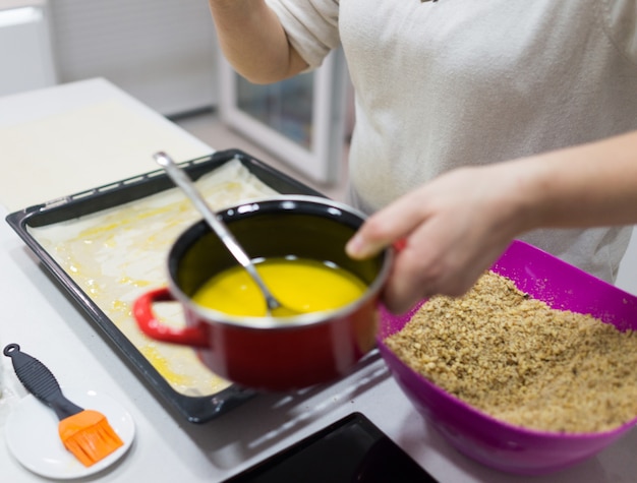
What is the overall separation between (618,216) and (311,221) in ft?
0.85

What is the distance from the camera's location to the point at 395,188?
1043 mm

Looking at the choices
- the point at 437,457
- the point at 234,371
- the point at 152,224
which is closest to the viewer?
the point at 234,371

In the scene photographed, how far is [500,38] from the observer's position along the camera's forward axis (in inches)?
32.4

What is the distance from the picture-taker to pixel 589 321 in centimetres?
72

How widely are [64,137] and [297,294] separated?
100cm

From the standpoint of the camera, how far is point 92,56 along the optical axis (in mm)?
2898

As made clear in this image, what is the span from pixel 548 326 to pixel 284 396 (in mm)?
304

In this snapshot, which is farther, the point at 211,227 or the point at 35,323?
the point at 35,323

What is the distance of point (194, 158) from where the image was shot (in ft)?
4.28

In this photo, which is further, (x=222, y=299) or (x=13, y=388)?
(x=13, y=388)

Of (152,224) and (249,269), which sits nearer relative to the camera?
(249,269)

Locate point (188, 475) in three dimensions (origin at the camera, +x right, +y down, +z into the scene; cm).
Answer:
(-13, 24, 67)

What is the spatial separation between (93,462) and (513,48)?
666mm

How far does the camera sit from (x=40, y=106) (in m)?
1.50

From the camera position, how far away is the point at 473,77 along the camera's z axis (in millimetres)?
848

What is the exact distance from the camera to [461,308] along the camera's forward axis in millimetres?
746

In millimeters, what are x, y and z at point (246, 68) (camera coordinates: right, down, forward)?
(-122, -294, 1135)

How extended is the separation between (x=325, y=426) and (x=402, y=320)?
0.14 metres

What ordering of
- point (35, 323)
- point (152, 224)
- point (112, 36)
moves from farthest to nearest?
point (112, 36) → point (152, 224) → point (35, 323)

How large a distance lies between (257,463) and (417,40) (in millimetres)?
572

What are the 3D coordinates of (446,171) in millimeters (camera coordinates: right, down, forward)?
(184, -101, 959)

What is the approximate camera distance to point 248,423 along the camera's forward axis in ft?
2.40
